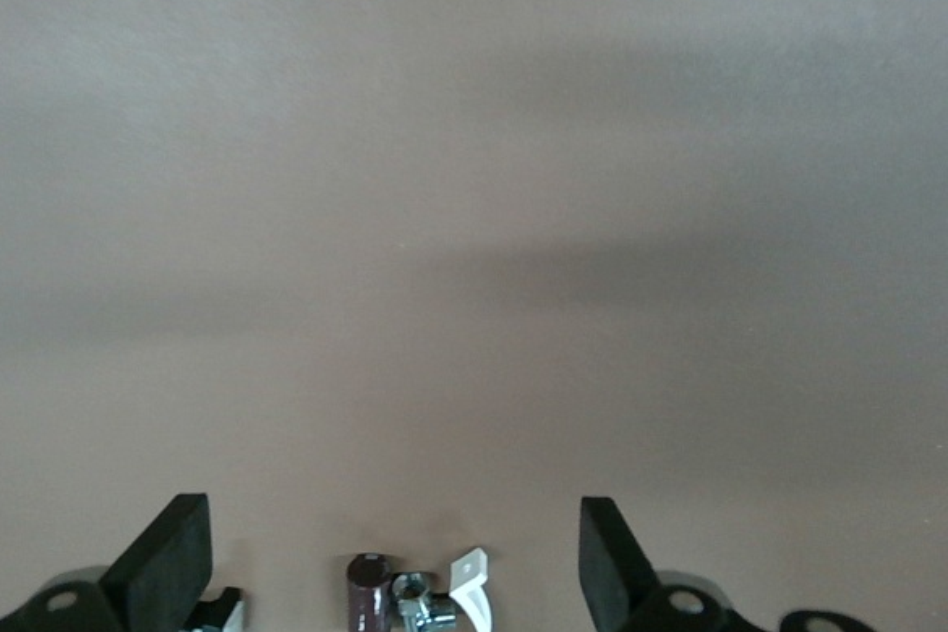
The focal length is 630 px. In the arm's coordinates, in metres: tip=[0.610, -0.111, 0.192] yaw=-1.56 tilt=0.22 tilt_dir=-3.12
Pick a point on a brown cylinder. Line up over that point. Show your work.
Brown cylinder: at (368, 623)
Spot straight below the gripper: (414, 299)
Gap right in the image ≈ -0.034 m
Gap up in the image ≈ -0.210 m
Image right, in the arm's axes = (cos(yaw), sin(yaw)) = (cos(-1.56), sin(-1.56)) = (0.011, -1.000)
Image up, in the arm's axes = (-sin(yaw), cos(yaw)) = (1.000, 0.011)
Move = gap right × image right + gap up × image up = -0.034 × (0.011, -1.000) + (-0.210) × (1.000, 0.011) = (-0.210, 0.032) m
New position = tip + move = (0.610, -0.111) + (-0.210, 0.032) = (0.400, -0.079) m
Length of the move = √((-0.210)² + 0.032²) = 0.212 m
Already lined up (within 0.02 m)? 0.212 ≥ 0.02, so no
